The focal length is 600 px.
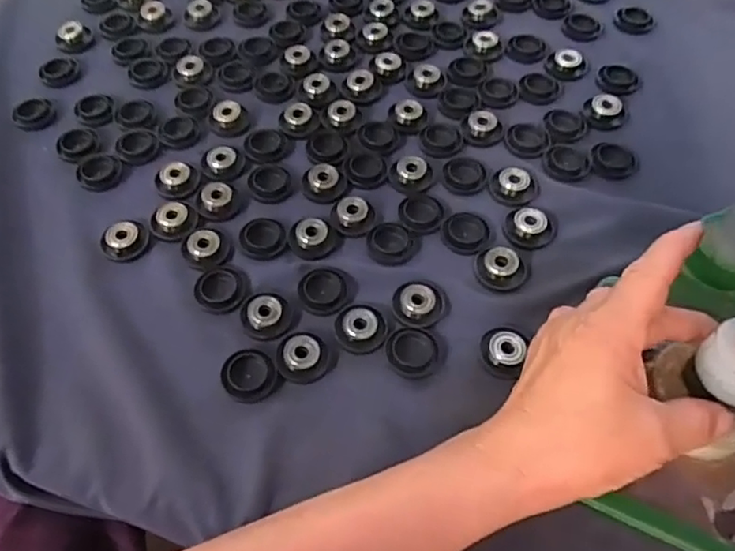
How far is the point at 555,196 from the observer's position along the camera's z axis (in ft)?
1.449

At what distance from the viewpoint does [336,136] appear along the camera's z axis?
465 mm

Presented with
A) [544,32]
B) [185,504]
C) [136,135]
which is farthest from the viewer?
[544,32]

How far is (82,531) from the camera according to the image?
1.265ft

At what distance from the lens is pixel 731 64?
1.707 ft

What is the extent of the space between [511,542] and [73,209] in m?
0.358

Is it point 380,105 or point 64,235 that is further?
point 380,105

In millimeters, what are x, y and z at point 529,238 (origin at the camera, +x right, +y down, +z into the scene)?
(111, -25, 422)

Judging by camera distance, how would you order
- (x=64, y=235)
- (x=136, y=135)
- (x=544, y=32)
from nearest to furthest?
(x=64, y=235) < (x=136, y=135) < (x=544, y=32)

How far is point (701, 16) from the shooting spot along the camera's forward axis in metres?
0.556

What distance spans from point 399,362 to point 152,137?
10.28 inches

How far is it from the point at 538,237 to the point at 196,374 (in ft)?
0.808

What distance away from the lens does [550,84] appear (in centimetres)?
50.0

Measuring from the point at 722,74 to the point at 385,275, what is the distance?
0.342 metres

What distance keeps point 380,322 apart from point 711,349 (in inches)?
6.90

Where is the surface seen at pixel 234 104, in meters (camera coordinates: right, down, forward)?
(-0.105, -0.136, 0.469)

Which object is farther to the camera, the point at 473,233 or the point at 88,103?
the point at 88,103

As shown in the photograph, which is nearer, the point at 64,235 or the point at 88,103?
the point at 64,235

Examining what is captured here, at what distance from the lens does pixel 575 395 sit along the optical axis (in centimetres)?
26.7

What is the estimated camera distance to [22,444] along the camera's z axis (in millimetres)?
332

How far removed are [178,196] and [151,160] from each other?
45mm

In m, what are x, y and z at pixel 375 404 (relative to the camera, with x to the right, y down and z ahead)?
(0.004, 0.076, 0.354)

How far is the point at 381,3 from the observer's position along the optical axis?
543 mm
